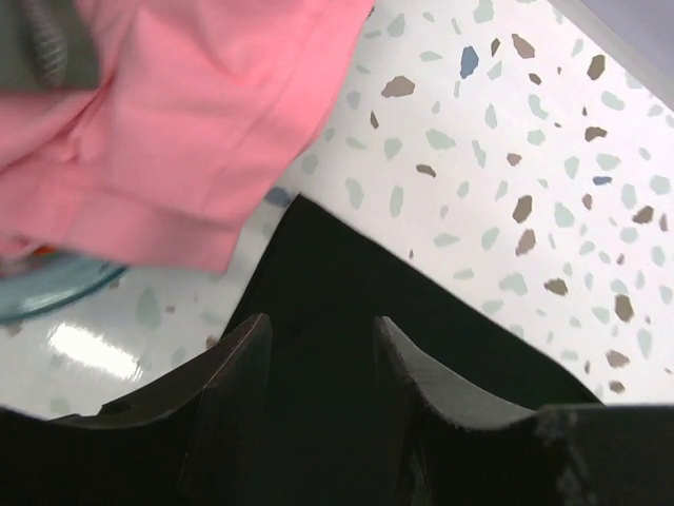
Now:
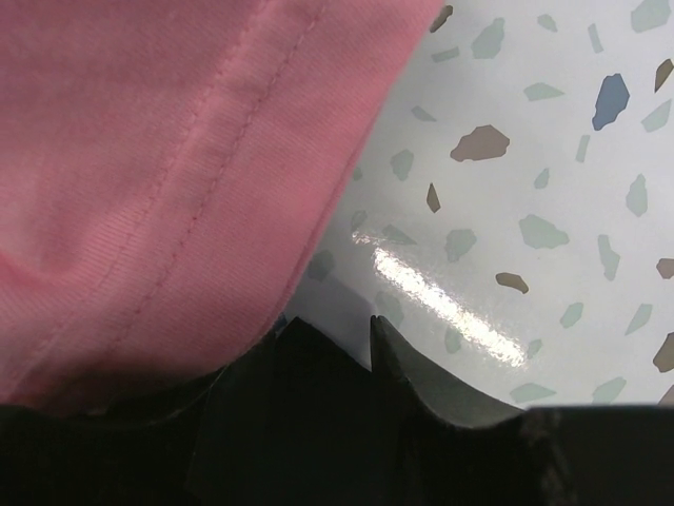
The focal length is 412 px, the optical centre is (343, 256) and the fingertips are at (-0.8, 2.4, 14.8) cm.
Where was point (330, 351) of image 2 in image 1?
[321, 217]
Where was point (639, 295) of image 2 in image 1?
[500, 176]
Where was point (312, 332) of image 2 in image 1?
[310, 204]
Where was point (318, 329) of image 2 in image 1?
[314, 202]
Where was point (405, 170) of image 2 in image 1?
[356, 103]
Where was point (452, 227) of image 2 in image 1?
[387, 137]
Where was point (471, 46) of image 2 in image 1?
[387, 29]
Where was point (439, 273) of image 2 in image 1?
[382, 166]
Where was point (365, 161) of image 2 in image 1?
[339, 93]
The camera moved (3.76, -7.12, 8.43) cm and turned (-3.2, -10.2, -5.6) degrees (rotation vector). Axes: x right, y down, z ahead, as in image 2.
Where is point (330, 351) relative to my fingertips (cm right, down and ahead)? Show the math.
In image 1: (321, 217)
Lens distortion: small
Corrected for the turn = (321, 217) rotated by (3.2, 10.2, 5.6) degrees = (400, 195)
Shift in y = 195 - 351 = -156 px
Pixels from centre = 195 - 256 = -61 px
Depth = (focal length * move down - pixels from centre * move ahead) / shift = (412 * (-7.12) - (-61) * 8.43) / (-156) = (-2933.44 - (-514.23)) / (-156) = -2419.21 / (-156) = 15.5 cm
Right of the camera = (x - centre x) * depth / focal length = (330 - 343) * 15.5 / 412 = -0.5 cm
Down from the camera = (y - centre y) * depth / focal length = (351 - 256) * 15.5 / 412 = 3.6 cm
From the fingertips = (right, down, depth) - fingertips = (-0.5, 3.6, 15.5) - (-0.8, 2.4, 14.8) = (0.3, 1.2, 0.7) cm
Between the fingers? maybe
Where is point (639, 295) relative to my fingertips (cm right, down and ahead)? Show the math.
In image 1: (500, 176)
Lens distortion: small
Corrected for the turn = (500, 176) rotated by (3.2, 10.2, 5.6) degrees = (603, 164)
Shift in y = 164 - 295 = -131 px
Pixels from centre = 164 - 256 = -92 px
Depth = (focal length * move down - pixels from centre * move ahead) / shift = (412 * (-7.12) - (-92) * 8.43) / (-131) = (-2933.44 - (-775.56)) / (-131) = -2157.88 / (-131) = 16.5 cm
Right of the camera: about 12.1 cm
Down from the camera: about 1.6 cm
From the fingertips = (right, down, depth) - fingertips = (12.1, 1.6, 16.5) - (-0.8, 2.4, 14.8) = (12.9, -0.8, 1.7) cm
Between the fingers? no
